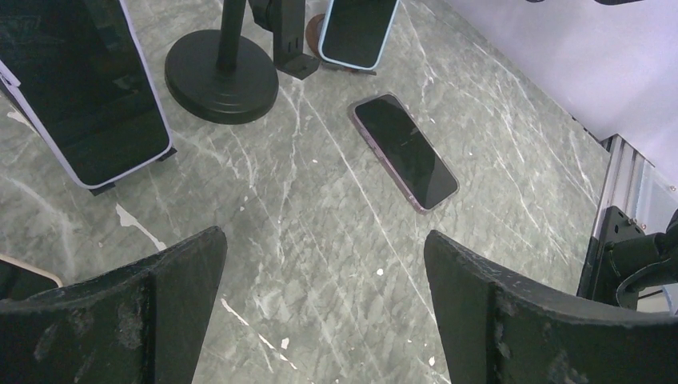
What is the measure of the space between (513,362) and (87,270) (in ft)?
0.935

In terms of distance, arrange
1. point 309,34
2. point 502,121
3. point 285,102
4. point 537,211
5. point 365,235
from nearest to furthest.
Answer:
point 365,235 → point 285,102 → point 309,34 → point 537,211 → point 502,121

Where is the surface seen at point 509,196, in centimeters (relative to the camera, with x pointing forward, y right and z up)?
(45.5, 22.7, -0.3)

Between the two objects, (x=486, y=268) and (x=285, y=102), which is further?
(x=285, y=102)

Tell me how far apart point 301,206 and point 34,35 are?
0.222m

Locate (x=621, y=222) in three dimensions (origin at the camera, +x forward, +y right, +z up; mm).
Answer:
(508, 423, -41)

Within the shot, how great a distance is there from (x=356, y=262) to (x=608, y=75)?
57.2 centimetres

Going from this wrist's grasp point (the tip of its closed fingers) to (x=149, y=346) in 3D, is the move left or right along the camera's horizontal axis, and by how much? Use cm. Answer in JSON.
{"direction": "left", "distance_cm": 4.4}

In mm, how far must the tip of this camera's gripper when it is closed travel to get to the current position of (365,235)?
205

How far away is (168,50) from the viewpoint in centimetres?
35.1

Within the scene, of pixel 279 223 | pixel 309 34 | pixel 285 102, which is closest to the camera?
pixel 279 223

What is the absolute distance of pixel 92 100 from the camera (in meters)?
0.222

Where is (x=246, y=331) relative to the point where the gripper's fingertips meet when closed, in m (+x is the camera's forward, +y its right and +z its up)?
(0.125, -0.067, -0.092)

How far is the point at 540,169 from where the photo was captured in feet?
1.651

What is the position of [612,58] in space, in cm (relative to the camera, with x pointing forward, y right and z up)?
(56.1, 45.1, 22.3)

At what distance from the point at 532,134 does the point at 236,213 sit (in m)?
0.465

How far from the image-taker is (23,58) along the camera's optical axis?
0.186 metres

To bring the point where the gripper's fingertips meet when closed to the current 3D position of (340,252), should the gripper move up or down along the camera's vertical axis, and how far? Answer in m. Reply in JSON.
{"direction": "down", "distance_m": 0.038}

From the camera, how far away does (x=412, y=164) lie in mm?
399

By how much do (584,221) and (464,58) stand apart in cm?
30.5

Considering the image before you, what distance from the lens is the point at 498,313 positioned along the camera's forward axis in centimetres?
8.1

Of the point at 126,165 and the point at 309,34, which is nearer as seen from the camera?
the point at 126,165

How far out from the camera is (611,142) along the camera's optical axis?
2.068 feet

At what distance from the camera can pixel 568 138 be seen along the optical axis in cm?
56.6

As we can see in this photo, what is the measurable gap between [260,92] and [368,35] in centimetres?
14.8

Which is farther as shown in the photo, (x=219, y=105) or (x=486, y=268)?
(x=219, y=105)

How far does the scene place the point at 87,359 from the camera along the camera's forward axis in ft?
0.224
